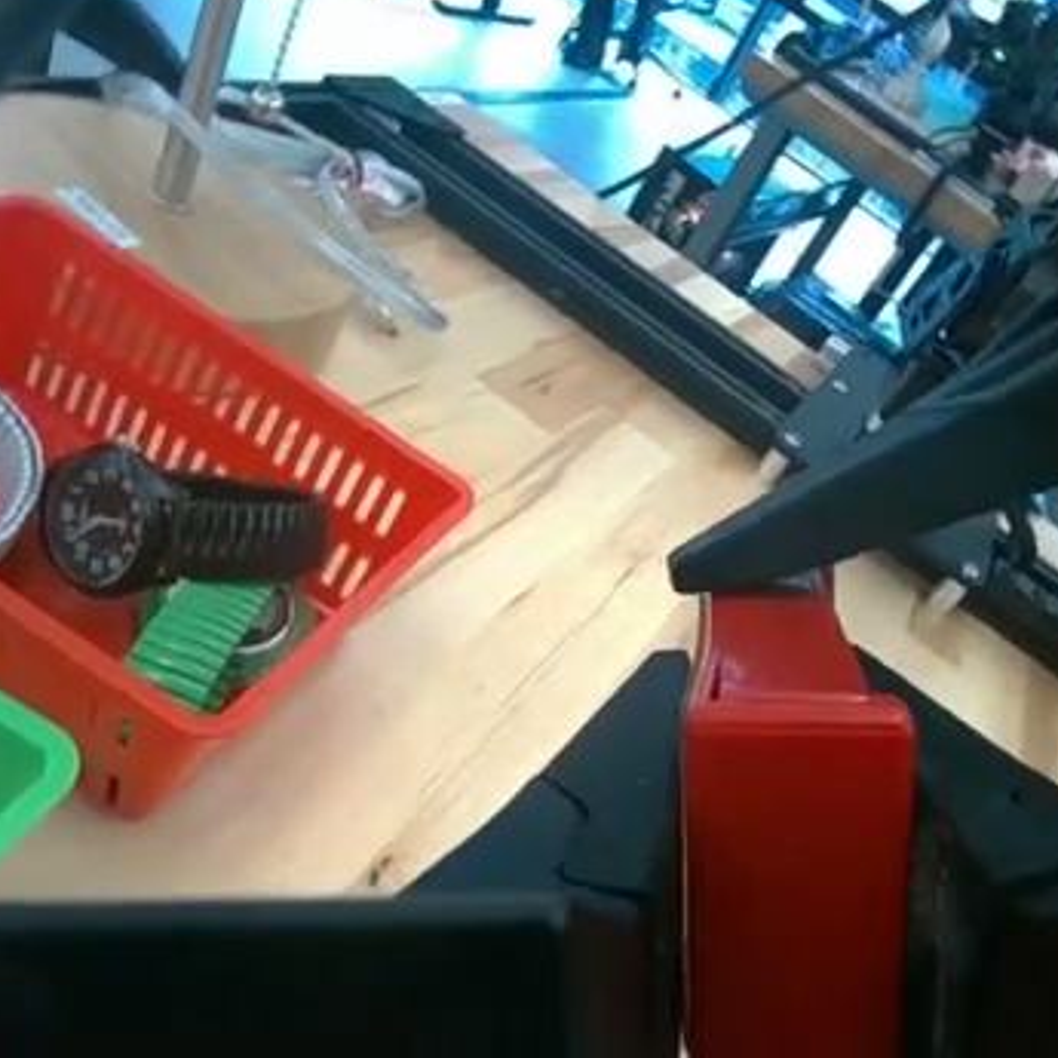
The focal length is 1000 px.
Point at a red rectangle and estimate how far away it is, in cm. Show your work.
Location: (798, 759)
Endpoints: (682, 814), (912, 814)
Apparent size = 912 - 682 = 230 px
True size ≈ 1.7 cm
Depth = focal length × true size / apparent size = 1000 × 1.7 / 230 = 7.4 cm
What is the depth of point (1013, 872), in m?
0.060
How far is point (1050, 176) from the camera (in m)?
1.680
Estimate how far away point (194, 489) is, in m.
0.244
